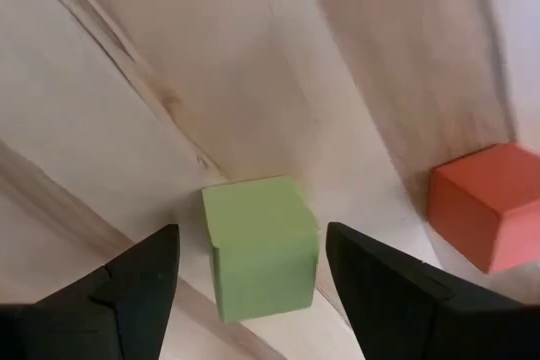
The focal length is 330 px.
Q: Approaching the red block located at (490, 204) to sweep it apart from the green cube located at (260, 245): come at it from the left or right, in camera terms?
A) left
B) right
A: A
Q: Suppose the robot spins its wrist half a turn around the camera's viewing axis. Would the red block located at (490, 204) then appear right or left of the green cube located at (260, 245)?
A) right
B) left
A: B
